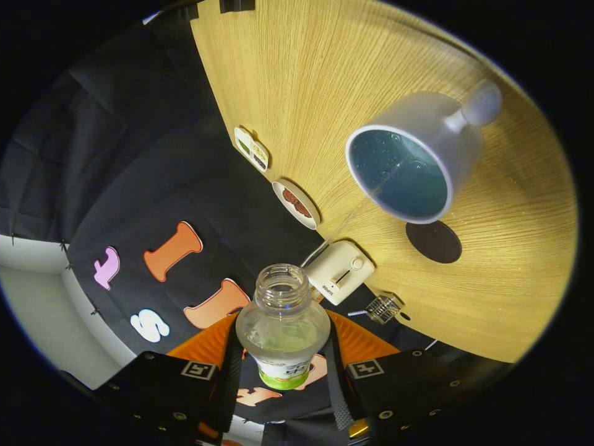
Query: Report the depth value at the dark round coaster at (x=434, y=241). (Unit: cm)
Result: Around 28.5 centimeters
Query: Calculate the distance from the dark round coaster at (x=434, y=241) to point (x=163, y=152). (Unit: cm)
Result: Around 120.9 centimeters
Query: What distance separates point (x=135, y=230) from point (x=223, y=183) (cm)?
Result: Around 55.1 centimeters
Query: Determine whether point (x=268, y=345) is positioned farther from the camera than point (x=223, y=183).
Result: No
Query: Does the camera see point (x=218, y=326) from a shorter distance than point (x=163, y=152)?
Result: Yes
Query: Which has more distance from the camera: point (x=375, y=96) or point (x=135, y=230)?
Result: Point (x=135, y=230)
